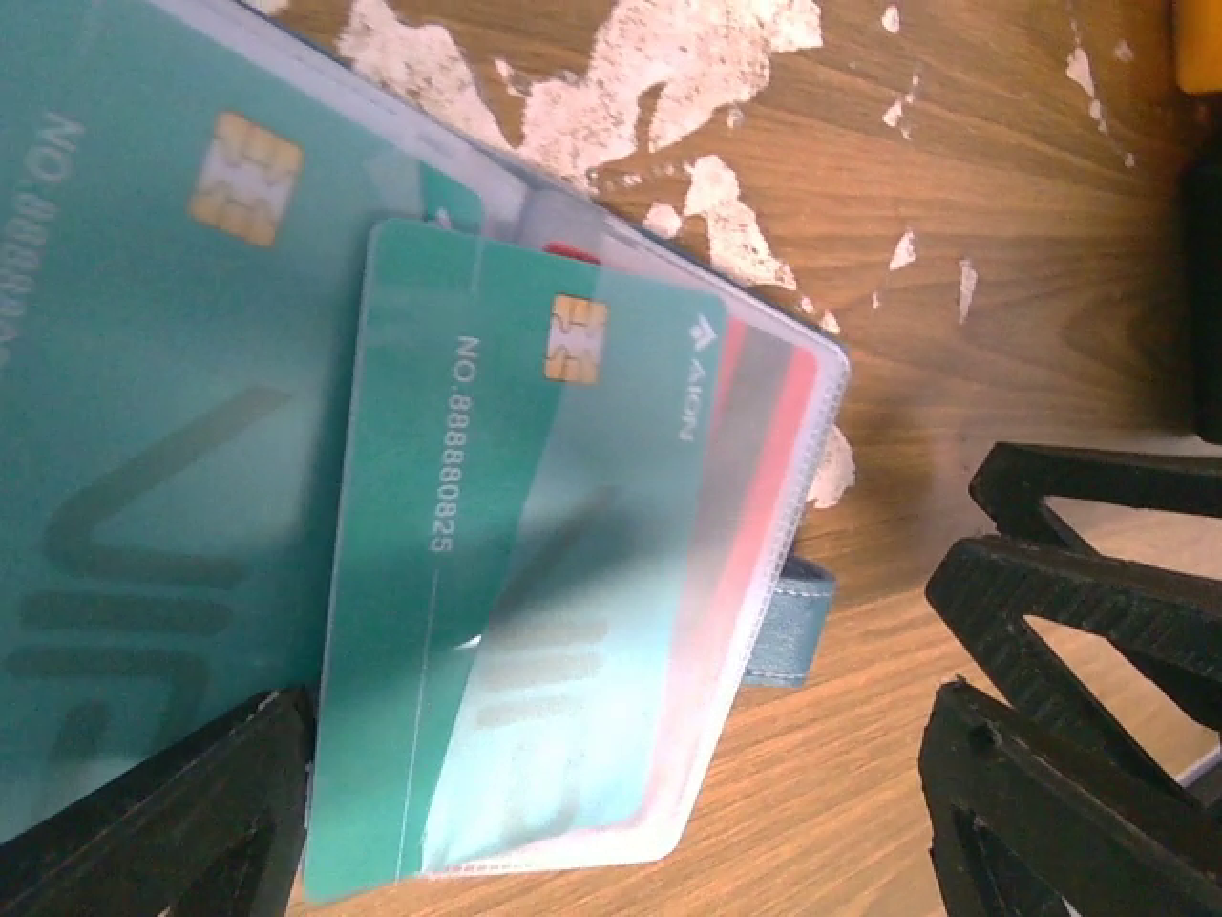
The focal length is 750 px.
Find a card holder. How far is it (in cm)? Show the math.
Pixel: (554, 574)
Edges: (532, 867), (597, 263)
Apparent span = √((597 - 532)² + (867 - 263)²) = 607 px
Real span ≈ 9.1 cm
Distance = focal length × real span / apparent span = 750 × 9.1 / 607 = 11.2 cm
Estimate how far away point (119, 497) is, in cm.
7.9
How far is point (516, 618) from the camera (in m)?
0.10
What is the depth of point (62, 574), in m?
0.08
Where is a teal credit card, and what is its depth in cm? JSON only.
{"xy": [440, 574], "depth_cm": 9.5}
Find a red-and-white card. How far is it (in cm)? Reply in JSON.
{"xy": [774, 478], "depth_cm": 12.6}
